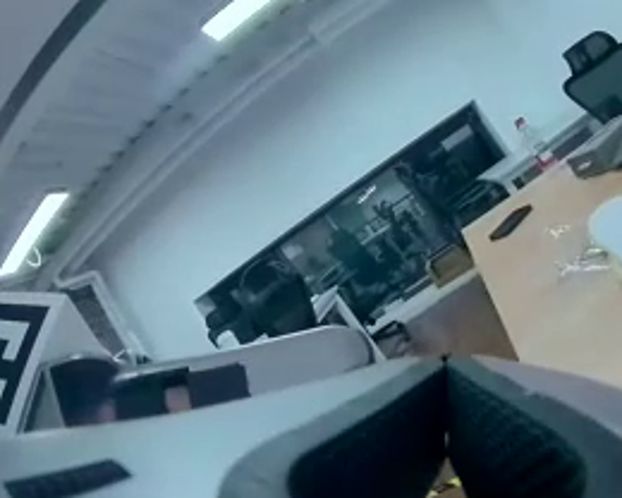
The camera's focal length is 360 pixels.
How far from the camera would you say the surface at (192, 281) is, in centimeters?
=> 416.6
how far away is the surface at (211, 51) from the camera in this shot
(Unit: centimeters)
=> 309.1
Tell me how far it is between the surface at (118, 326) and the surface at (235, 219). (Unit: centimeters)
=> 211.9
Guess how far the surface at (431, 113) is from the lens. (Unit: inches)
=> 117.3
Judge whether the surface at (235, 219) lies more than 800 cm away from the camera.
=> no
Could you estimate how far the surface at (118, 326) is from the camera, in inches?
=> 177.8
